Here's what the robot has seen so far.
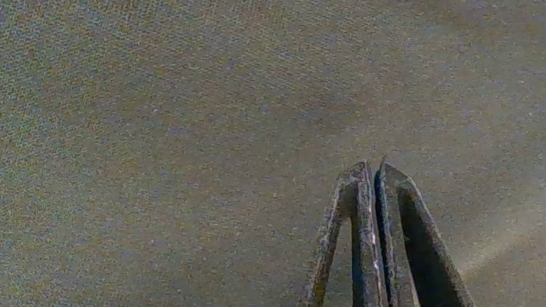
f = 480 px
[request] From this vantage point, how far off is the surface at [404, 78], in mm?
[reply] 147 mm
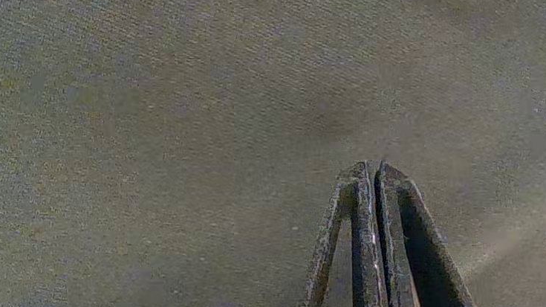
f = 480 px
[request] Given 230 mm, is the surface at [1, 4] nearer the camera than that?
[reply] yes
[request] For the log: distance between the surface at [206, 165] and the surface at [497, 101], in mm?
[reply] 96 mm
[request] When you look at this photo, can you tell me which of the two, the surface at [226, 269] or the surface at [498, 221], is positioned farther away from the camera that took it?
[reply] the surface at [498, 221]
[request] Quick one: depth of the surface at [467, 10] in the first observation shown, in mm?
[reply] 148 mm
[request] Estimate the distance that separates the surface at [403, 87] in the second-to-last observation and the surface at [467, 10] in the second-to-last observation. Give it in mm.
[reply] 31 mm
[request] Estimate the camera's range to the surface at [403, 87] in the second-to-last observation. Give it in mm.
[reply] 148 mm
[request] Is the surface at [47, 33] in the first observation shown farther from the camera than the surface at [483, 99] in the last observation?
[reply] no
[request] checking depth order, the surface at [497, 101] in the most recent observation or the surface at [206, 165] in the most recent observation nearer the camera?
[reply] the surface at [206, 165] in the most recent observation
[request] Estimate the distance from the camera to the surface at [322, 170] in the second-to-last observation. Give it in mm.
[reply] 146 mm
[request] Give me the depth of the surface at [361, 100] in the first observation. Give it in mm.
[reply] 145 mm
